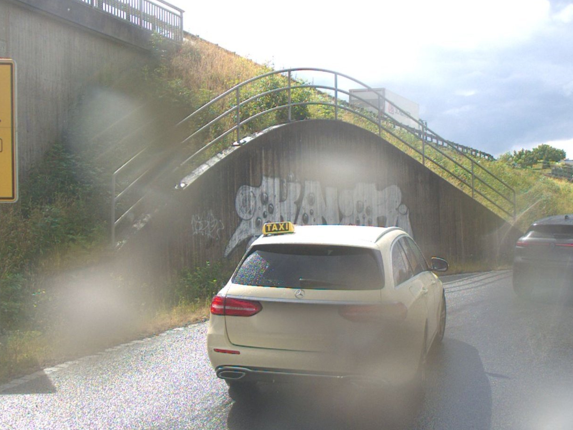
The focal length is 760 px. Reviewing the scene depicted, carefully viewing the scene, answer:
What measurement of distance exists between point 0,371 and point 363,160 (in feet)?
43.2

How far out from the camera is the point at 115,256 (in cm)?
1311

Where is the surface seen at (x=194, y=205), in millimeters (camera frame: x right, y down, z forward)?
(-1805, -175, 14940)

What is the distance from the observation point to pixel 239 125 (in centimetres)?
1657

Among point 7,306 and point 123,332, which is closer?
point 123,332

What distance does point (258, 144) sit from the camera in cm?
1685

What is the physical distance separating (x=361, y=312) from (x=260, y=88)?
46.0ft

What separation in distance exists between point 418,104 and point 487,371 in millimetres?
48313

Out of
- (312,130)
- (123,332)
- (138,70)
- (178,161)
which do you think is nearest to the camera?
(123,332)

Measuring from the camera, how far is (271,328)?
5.93m

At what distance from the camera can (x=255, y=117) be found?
59.1ft

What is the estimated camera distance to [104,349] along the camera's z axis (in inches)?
359

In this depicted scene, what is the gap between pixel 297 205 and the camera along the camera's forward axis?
58.2 ft

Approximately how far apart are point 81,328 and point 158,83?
10.9 meters

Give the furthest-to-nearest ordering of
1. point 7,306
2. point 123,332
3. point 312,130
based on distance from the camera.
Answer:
point 312,130, point 7,306, point 123,332

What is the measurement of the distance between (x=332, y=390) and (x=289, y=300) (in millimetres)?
737

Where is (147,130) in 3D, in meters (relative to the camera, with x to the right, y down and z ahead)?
(-2.80, -1.62, 15.35)

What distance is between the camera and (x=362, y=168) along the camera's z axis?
64.7 ft

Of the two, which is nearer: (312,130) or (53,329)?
(53,329)

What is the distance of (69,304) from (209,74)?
10.1 metres

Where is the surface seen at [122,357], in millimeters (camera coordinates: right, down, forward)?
(-1857, 1538, 8571)

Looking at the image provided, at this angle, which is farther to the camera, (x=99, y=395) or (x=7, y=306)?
(x=7, y=306)

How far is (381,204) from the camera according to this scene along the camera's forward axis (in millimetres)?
20239
